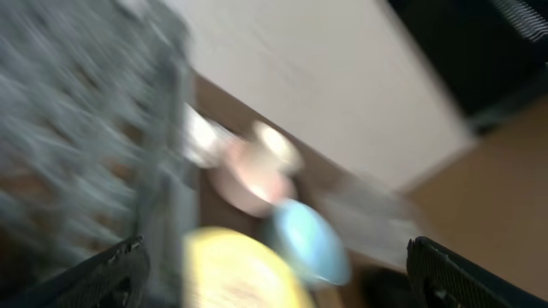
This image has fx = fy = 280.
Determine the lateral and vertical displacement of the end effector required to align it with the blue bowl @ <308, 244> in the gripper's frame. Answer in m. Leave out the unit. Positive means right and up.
0.050, -0.234
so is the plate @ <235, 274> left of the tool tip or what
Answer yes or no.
Yes.
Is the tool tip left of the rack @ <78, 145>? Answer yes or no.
No.
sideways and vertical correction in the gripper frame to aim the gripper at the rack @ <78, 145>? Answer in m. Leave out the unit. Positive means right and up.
-0.180, -0.032
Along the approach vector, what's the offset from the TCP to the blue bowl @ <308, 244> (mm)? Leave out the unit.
245
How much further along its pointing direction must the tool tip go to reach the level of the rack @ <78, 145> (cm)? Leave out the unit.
15.9
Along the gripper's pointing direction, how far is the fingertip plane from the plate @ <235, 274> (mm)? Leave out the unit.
134
